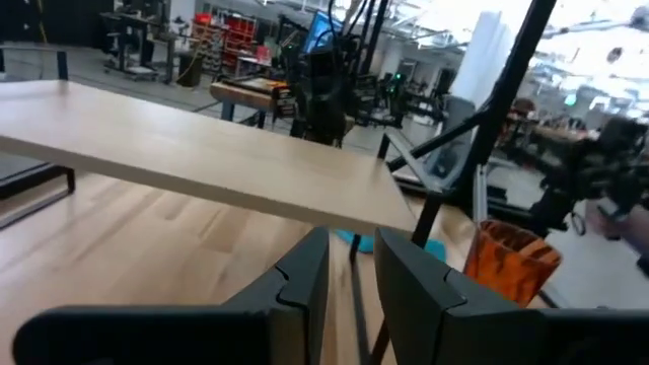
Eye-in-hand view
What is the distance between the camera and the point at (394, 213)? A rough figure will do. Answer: 26 cm
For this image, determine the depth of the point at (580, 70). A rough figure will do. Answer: 351 cm
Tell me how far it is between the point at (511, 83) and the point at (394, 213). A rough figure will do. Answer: 60 cm
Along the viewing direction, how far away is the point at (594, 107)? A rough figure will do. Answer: 360 cm
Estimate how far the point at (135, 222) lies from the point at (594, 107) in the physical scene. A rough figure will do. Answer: 462 cm
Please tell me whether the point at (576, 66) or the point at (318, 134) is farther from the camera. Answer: the point at (576, 66)
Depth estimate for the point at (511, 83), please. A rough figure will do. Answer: 69 cm
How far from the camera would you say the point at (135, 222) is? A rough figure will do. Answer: 41 cm
